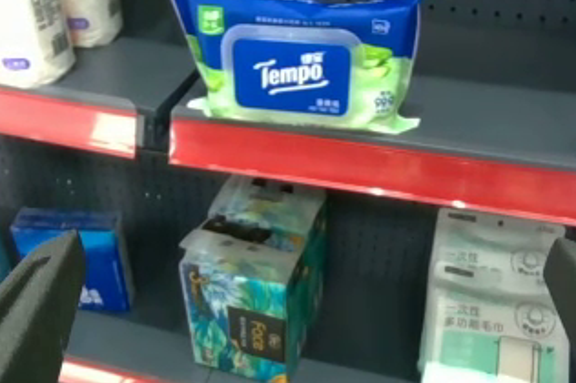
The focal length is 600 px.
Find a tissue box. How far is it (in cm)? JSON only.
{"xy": [39, 225], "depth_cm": 77.1}
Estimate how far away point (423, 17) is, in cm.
68.8
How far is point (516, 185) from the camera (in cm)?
47.8
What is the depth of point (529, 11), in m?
0.66
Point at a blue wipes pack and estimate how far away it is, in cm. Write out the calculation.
Pixel: (301, 61)
Edge pixels: (192, 51), (413, 61)
Size in pixels = sqrt((413 - 192)**2 + (61 - 51)**2) = 221 px
True size ~ 17.9 cm
Distance = focal length * true size / size in pixels = 600 * 17.9 / 221 = 48.6 cm
